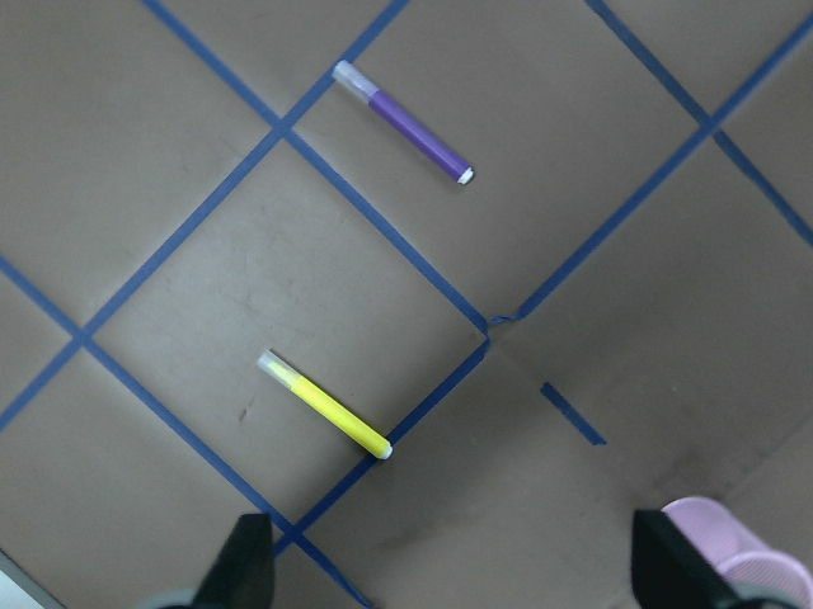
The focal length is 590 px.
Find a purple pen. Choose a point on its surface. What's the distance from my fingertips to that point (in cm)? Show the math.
Where the fingertips would meet: pixel (455, 517), depth ≈ 16.0 cm
Purple pen: pixel (348, 76), depth ≈ 45.2 cm
Forward = object depth - fingertip depth = 45.2 - 16.0 = 29.2 cm
Right of the fingertips ≈ -6.0 cm
Down from the fingertips ≈ -23.4 cm
Distance = sqrt(forward^2 + right^2 + down^2) = sqrt(29.2^2 + (-6.0)^2 + (-23.4)^2) = 37.9 cm
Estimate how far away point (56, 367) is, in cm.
48.1
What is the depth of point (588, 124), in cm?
46.4
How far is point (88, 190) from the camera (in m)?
0.466
